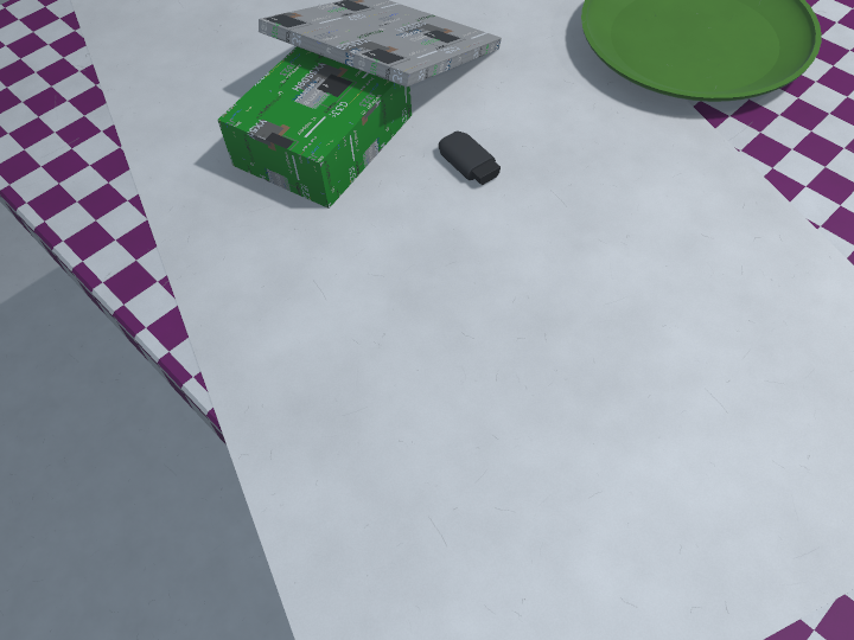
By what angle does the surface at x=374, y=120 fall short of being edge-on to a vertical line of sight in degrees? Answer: 0°
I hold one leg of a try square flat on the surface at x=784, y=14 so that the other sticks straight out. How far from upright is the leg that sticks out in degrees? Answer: 29°
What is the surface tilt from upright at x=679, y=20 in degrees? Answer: 90°
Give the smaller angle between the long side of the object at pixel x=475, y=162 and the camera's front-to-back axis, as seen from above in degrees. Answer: 33°
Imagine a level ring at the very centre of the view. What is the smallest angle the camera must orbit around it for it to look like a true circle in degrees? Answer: 35°
